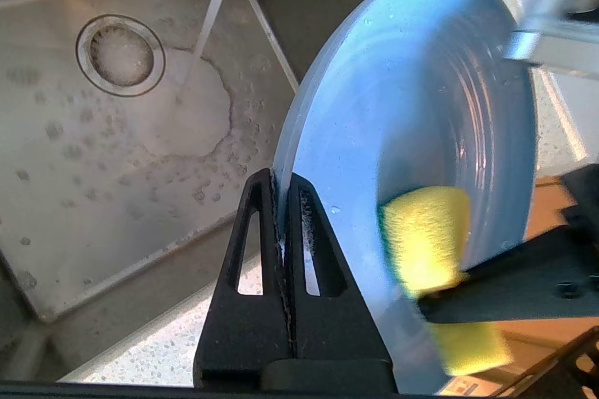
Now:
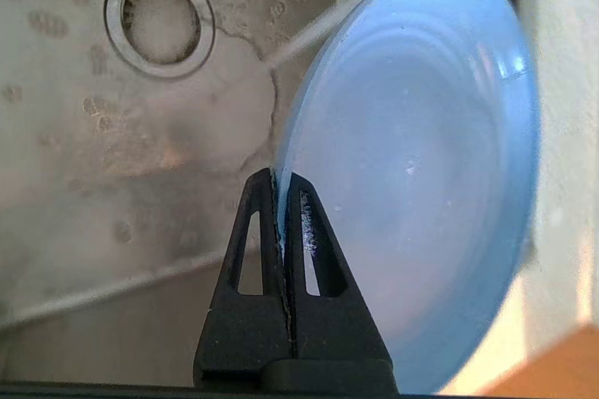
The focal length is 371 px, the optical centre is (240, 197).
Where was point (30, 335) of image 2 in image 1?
[80, 315]
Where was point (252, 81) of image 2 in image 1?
[203, 81]
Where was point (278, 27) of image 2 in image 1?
[210, 33]
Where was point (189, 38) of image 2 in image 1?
[147, 60]
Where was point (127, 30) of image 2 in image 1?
[98, 67]
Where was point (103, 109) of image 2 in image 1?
[93, 129]
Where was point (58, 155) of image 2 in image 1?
[69, 170]
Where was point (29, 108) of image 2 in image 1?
[39, 141]
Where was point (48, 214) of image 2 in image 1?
[72, 217]
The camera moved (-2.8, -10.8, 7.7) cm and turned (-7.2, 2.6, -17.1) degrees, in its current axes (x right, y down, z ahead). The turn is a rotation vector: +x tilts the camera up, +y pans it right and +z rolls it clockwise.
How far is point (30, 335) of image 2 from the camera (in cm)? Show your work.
Same point in image 1: (80, 315)
Lens distortion: small
Without the rotation = (80, 315) rotated by (7.2, -2.6, 17.1) degrees = (43, 214)
Shift in y = 214 - 335 = -121 px
Pixels from centre = 214 - 197 = 17 px
Depth = (focal length * move down - pixels from centre * move ahead) / shift = (371 * (-10.8) - 17 * 7.7) / (-121) = (-4006.8 - 130.9) / (-121) = -4137.7 / (-121) = 34.2 cm
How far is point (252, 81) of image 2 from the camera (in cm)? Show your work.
Same point in image 1: (203, 81)
Lens distortion: small
Without the rotation = (203, 81) rotated by (7.2, -2.6, 17.1) degrees = (229, 19)
Shift in y = 19 - 81 = -62 px
Pixels from centre = 19 - 197 = -178 px
Depth = (focal length * move down - pixels from centre * move ahead) / shift = (371 * (-10.8) - (-178) * 7.7) / (-62) = (-4006.8 - (-1370.6)) / (-62) = -2636.2 / (-62) = 42.5 cm
